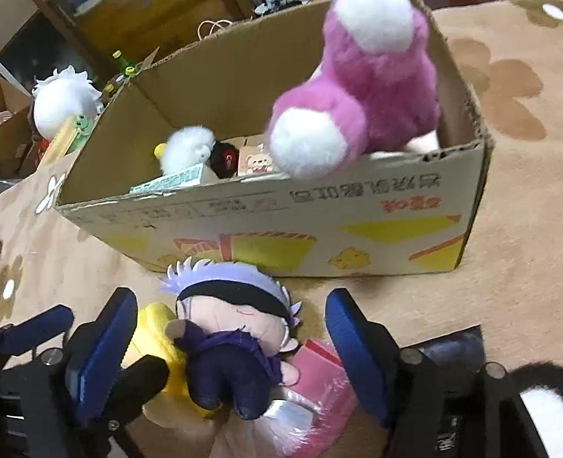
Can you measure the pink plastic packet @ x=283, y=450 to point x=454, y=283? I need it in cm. It comes to 13.0 cm.
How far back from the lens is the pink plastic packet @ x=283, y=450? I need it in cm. Roughly 13.4 cm from the viewpoint.
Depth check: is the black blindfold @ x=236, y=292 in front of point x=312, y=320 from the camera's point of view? Yes
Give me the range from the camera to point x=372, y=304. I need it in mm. Point x=372, y=304 sits about 182 mm away.
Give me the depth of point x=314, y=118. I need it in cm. Around 7.4 cm.
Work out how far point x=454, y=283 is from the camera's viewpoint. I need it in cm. Its depth is about 16.6 cm.
